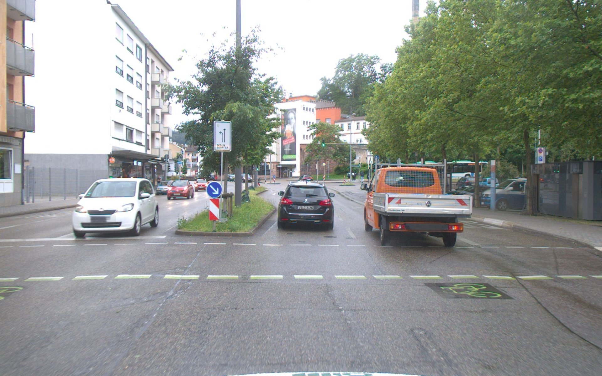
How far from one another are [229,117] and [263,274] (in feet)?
22.1

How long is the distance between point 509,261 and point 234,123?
8.78 metres

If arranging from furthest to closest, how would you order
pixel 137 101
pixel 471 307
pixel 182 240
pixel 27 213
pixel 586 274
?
pixel 137 101 → pixel 27 213 → pixel 182 240 → pixel 586 274 → pixel 471 307

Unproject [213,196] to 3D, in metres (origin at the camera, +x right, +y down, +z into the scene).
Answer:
(-2.49, 0.29, 13.66)

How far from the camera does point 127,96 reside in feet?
164

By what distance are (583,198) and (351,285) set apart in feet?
67.7

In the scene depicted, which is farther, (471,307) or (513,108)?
(513,108)

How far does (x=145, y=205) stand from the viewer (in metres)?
14.1

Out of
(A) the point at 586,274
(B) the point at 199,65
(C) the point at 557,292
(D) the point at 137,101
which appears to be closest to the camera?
(C) the point at 557,292

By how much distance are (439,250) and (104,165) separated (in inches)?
1561

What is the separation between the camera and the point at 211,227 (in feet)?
45.7

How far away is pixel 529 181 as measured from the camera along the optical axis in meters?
26.0

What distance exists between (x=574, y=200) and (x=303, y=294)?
2162 centimetres

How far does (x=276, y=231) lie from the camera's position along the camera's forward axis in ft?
50.4

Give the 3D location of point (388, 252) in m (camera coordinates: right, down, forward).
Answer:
(1.83, 1.42, 11.17)

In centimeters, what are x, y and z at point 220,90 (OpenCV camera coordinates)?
(-275, -292, 1640)

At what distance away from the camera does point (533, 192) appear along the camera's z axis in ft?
85.1

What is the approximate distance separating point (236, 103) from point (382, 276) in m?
7.61

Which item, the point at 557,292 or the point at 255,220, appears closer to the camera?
the point at 557,292

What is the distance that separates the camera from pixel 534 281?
839cm

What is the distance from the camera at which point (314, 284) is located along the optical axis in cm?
768

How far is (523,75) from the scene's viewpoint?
21.8 metres

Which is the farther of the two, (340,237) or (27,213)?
(27,213)
